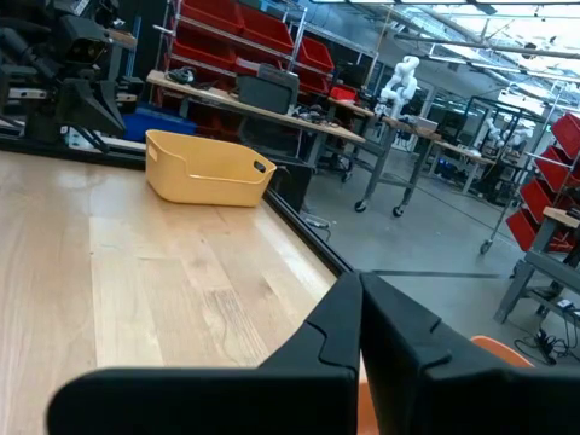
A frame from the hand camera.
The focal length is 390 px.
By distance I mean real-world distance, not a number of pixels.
Input: need distance point x=296, y=296 to point x=90, y=207
Use a full sentence.
Output: In the real scene, point x=296, y=296 and point x=90, y=207 are separated by 292 millimeters, point to point.
Input: Distance of point x=296, y=296 from the lens? Tell me briefly.
Output: Point x=296, y=296 lies at roughly 465 millimeters from the camera.
Input: i need the depth for point x=245, y=80
Use a full sentence.
Output: Relative to the camera, point x=245, y=80 sits at a depth of 3166 millimeters.
